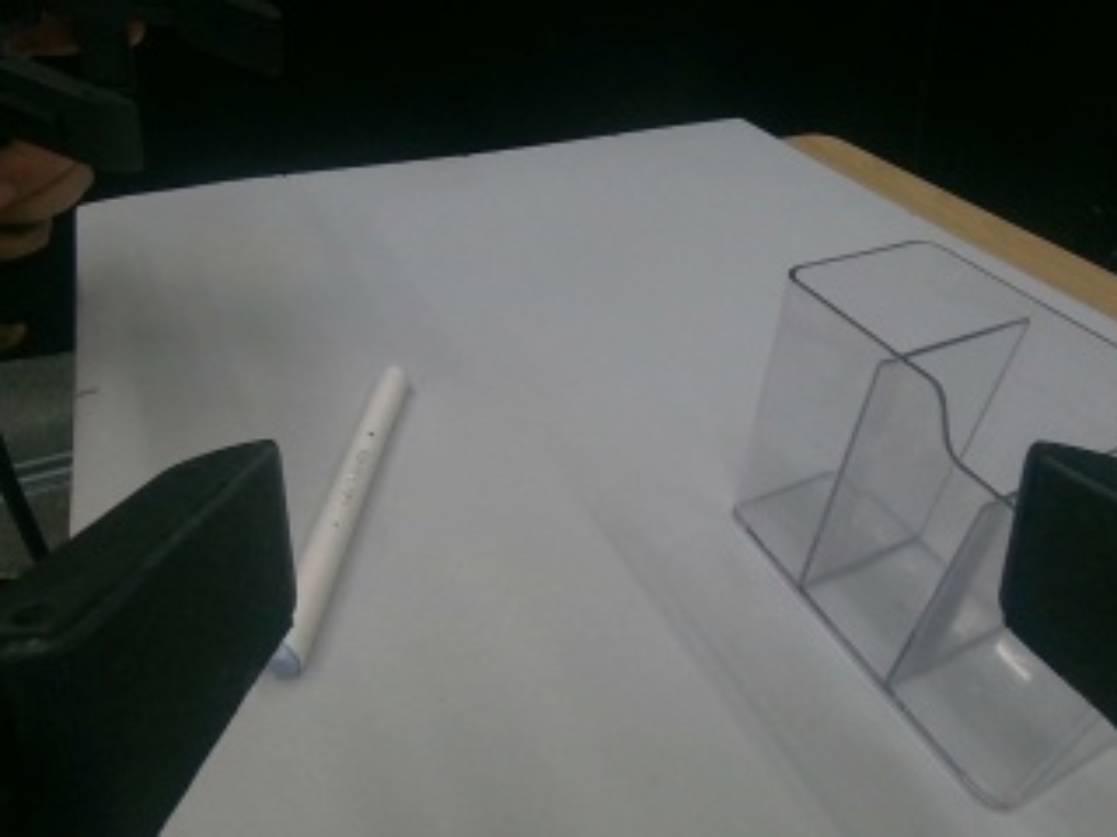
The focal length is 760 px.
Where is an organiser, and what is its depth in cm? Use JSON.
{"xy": [849, 500], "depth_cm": 22.3}
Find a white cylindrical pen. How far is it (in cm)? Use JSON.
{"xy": [322, 559], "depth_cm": 24.9}
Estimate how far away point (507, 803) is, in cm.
19.9
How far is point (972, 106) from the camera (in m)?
1.493
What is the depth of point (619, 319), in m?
0.395
